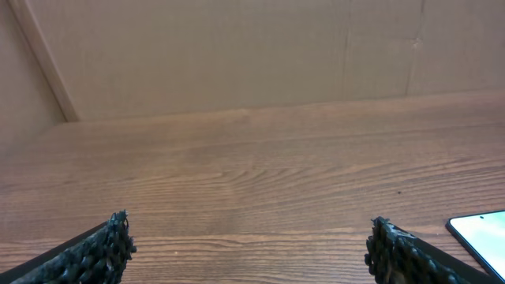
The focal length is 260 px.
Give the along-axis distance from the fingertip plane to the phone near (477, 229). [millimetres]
125

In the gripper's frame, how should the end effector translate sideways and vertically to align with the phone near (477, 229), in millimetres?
right by 232; down by 124

